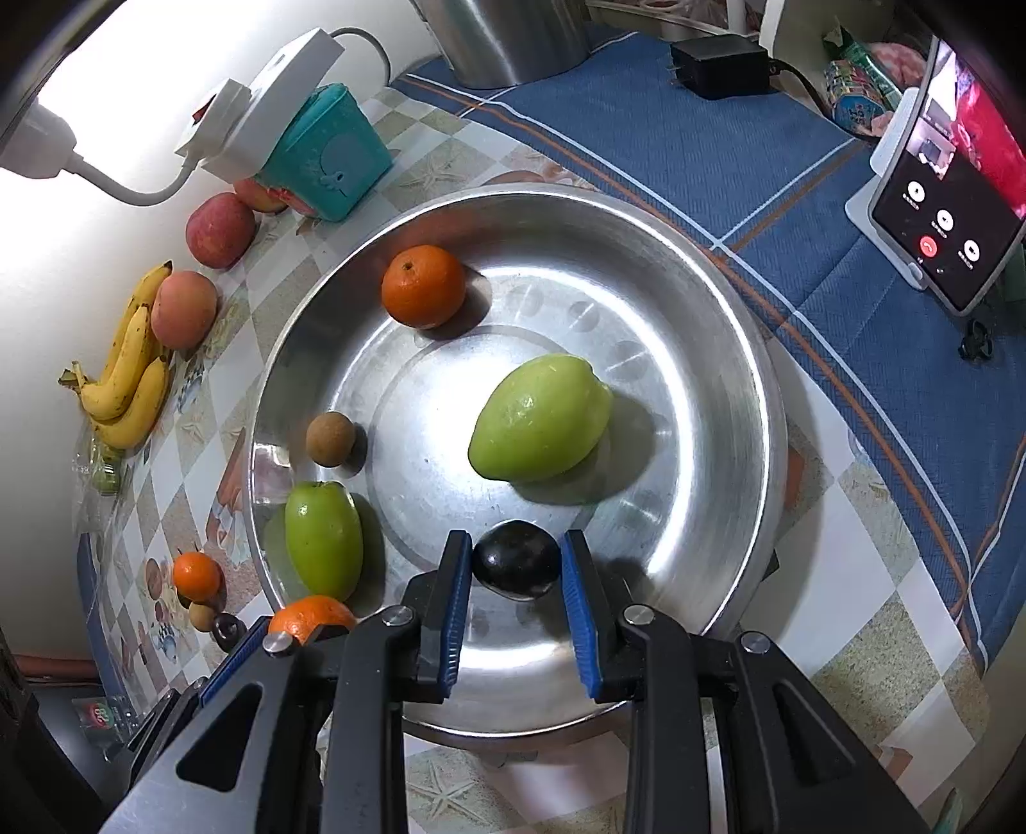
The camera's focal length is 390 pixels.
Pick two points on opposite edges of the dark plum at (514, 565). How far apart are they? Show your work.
Actual size ≈ 2.5 cm
Endpoints: (500, 594), (535, 524)
Size in pixels = √((535 − 500)² + (594 − 524)²) = 78 px
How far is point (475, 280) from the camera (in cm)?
18.3
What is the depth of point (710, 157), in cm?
15.9
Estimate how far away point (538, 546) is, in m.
0.116
